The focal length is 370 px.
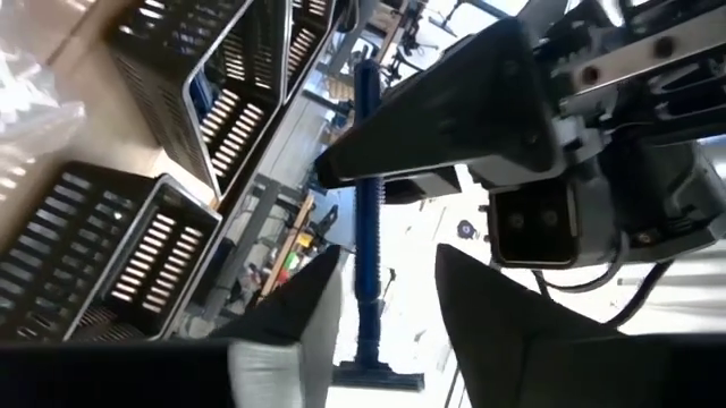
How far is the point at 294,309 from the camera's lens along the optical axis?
2.63 inches

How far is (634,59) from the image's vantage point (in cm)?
11.4

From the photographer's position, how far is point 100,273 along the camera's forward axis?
16.9 centimetres

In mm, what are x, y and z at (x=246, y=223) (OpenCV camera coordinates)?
(-930, 173, 2996)

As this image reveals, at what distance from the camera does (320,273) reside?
0.275 feet

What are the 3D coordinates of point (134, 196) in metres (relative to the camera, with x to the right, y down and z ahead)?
(-0.111, -0.003, 0.179)

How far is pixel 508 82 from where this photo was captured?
0.130 meters

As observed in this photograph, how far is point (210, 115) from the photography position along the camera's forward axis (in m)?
0.313

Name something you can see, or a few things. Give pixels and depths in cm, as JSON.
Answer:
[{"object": "razor", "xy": [369, 215], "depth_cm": 12.2}]

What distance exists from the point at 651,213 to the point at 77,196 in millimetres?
296

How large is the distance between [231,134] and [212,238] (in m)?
0.095

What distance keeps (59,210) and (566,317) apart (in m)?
0.219

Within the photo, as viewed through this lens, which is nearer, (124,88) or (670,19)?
(670,19)

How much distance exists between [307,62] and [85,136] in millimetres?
236

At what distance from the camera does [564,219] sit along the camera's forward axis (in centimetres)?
16.7

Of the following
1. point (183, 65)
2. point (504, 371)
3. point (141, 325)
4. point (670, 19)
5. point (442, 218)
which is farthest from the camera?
point (442, 218)

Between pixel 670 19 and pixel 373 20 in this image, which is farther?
pixel 373 20

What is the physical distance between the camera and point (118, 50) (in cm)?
17.8
